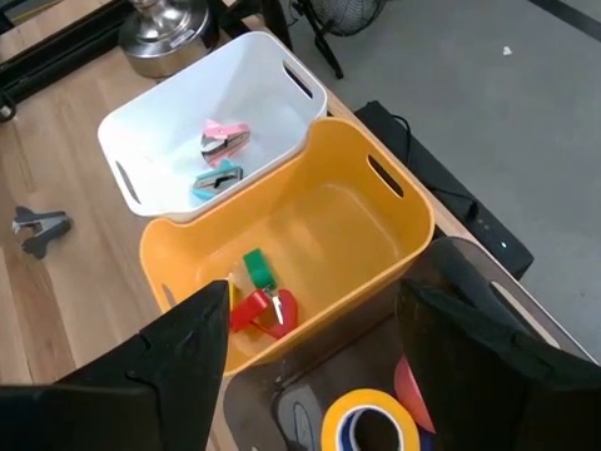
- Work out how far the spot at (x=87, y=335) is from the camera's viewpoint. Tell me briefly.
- I'd say 37.5 cm.
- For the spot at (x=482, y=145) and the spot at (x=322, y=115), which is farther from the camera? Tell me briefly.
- The spot at (x=482, y=145) sits farther back.
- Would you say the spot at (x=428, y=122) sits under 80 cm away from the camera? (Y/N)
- N.
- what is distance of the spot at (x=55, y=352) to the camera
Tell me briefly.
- Depth: 37.2 cm.
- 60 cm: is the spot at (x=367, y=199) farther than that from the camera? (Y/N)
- N.
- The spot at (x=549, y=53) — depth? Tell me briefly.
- 154.4 cm from the camera.
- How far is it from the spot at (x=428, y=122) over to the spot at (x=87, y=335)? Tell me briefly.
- I'd say 138.2 cm.
